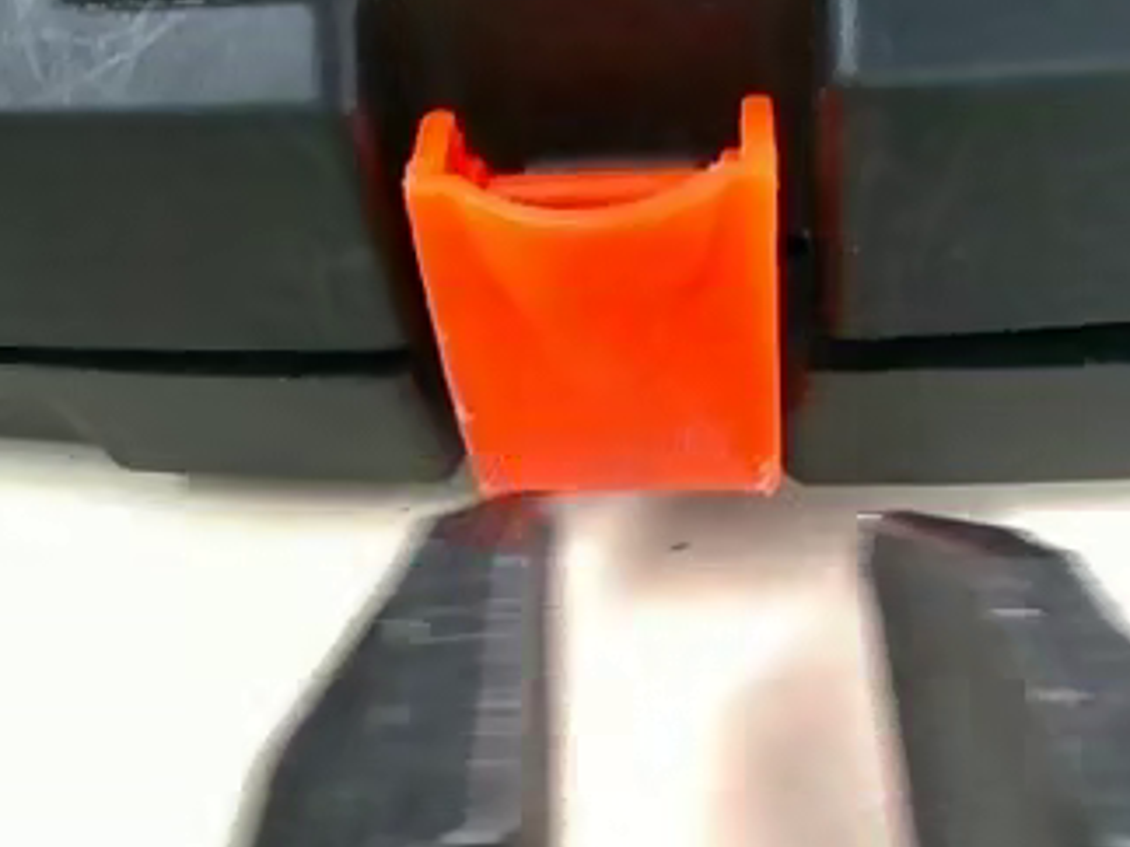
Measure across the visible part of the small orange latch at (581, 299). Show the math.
True span ≈ 2.5 cm
Edge pixels: (428, 304), (781, 293)
Apparent span = √((781 − 428)² + (304 − 293)²) = 353 px
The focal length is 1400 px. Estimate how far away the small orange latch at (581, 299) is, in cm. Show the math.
Depth = focal length × true span / apparent span = 1400 × 2.5 / 353 = 9.9 cm
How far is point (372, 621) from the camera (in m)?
0.079
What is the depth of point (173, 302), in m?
0.116
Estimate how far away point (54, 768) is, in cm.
13.4
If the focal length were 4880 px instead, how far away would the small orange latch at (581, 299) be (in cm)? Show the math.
Depth = focal length × true span / apparent span = 4880 × 2.5 / 353 = 34.6 cm
